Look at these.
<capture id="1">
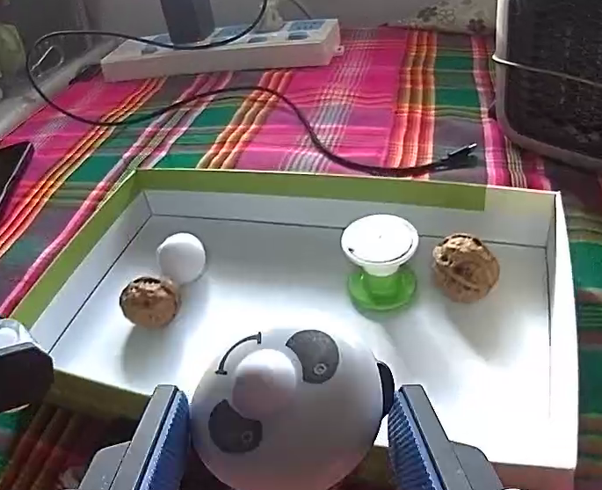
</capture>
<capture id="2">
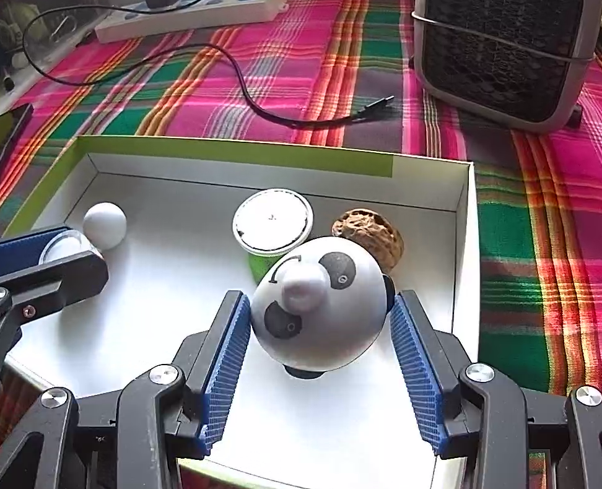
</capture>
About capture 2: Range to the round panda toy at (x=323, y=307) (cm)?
10.8 centimetres, roughly.

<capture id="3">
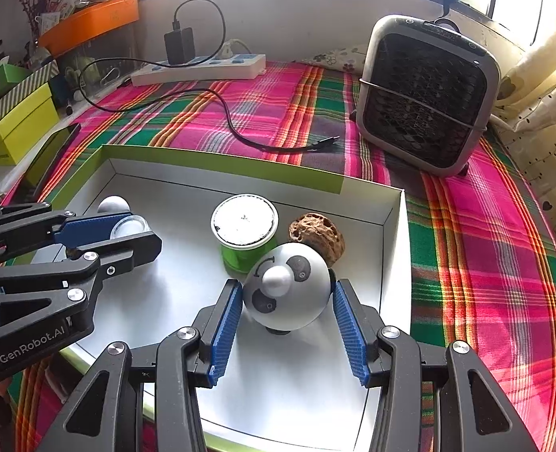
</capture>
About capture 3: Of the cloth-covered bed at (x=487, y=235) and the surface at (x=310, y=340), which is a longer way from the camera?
The cloth-covered bed at (x=487, y=235) sits farther back.

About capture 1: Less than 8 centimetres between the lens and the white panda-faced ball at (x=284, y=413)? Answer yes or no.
no

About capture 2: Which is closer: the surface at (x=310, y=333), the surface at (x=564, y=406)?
The surface at (x=564, y=406), by the look of it.

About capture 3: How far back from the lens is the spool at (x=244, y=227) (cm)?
Maybe 11.8 centimetres.

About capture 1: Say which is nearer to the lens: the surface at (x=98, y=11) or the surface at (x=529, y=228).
the surface at (x=529, y=228)

